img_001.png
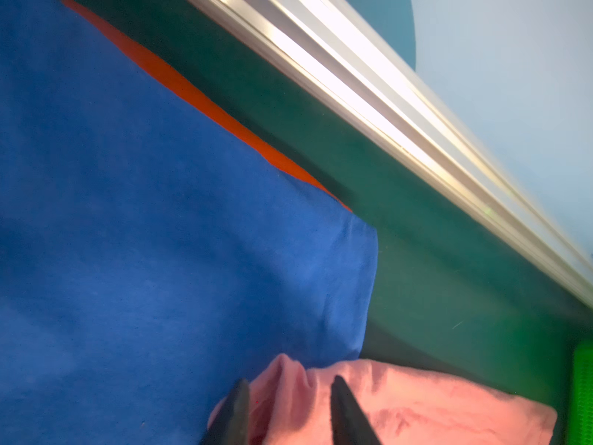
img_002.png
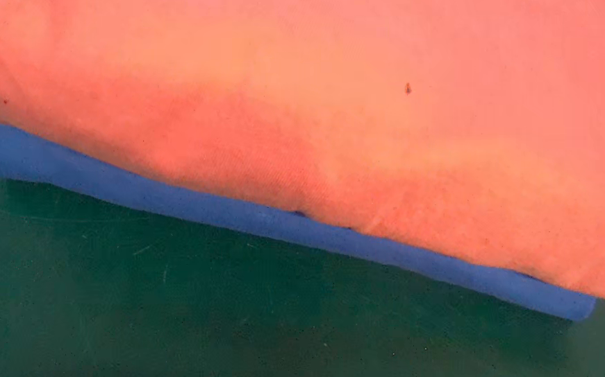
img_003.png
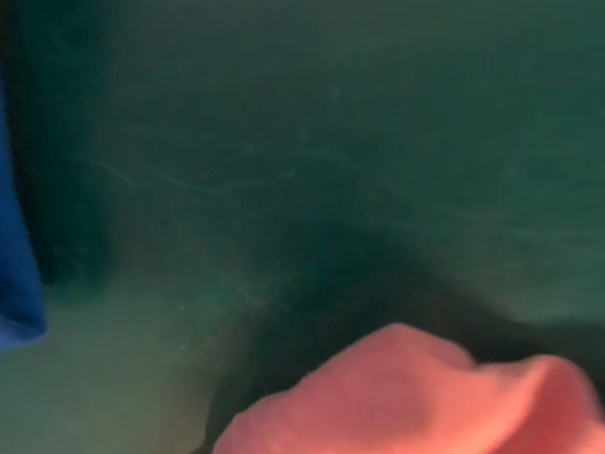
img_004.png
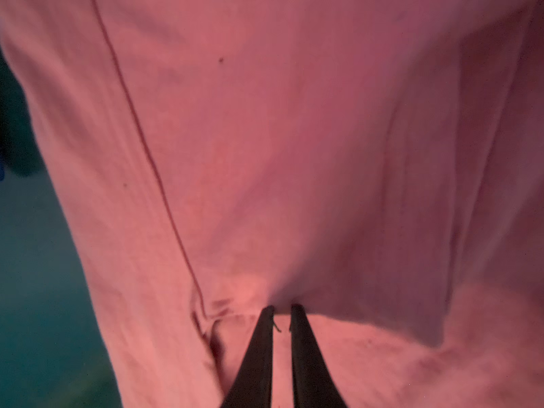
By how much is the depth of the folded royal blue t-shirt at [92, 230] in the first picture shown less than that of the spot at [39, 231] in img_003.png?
1.1 inches
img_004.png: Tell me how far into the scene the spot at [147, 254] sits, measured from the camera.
4.4 inches
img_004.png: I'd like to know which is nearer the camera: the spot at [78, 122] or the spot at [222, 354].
The spot at [78, 122]
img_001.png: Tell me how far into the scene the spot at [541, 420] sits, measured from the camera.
15.6 inches
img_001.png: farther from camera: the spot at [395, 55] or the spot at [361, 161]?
The spot at [361, 161]
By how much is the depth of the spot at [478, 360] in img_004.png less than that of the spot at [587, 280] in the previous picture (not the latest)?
1.9 inches
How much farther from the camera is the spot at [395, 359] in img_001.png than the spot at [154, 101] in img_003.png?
5.2 inches
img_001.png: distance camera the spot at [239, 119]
7.6 inches
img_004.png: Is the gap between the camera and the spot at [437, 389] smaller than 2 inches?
No
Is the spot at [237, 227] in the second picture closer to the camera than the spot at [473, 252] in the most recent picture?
No
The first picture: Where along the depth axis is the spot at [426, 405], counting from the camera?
9.8 inches
